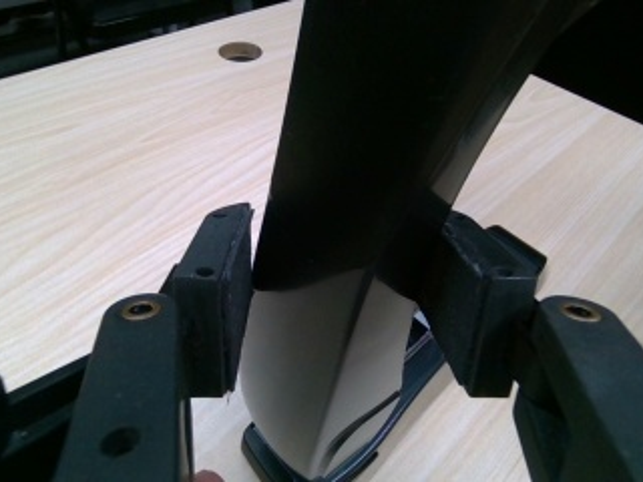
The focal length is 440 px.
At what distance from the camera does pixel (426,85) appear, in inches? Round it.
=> 3 in
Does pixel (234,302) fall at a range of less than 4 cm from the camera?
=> no
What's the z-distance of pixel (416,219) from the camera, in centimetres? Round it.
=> 8 cm
